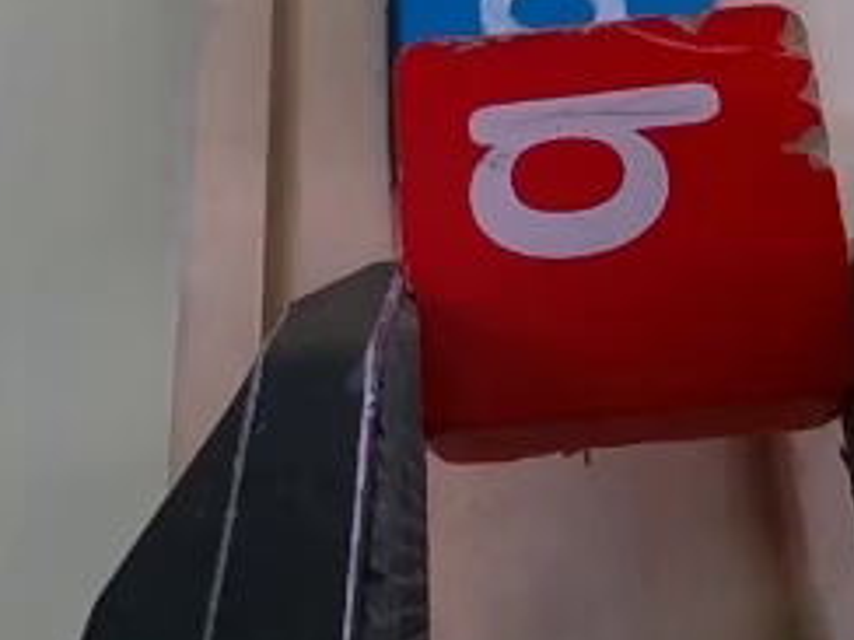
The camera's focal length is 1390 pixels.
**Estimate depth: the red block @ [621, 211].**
97 mm

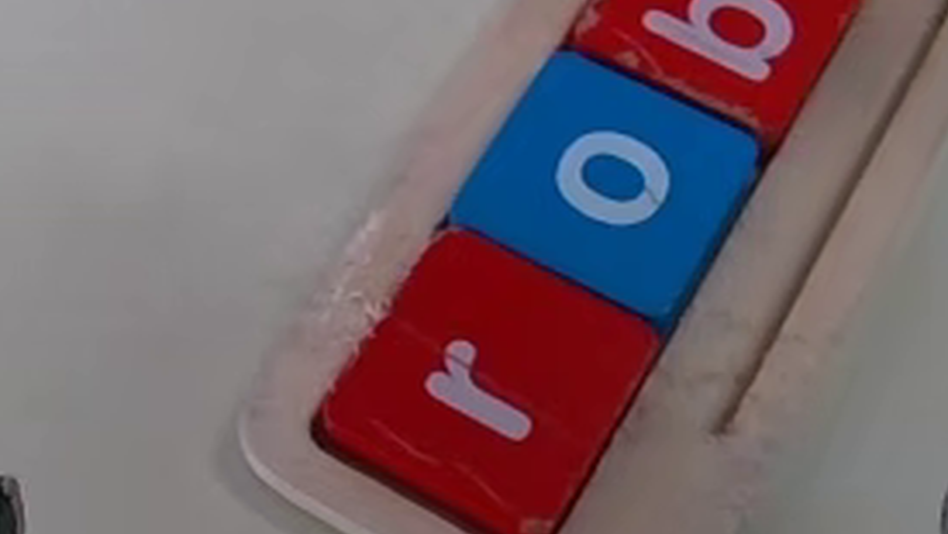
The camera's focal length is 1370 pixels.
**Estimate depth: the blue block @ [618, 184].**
176 mm

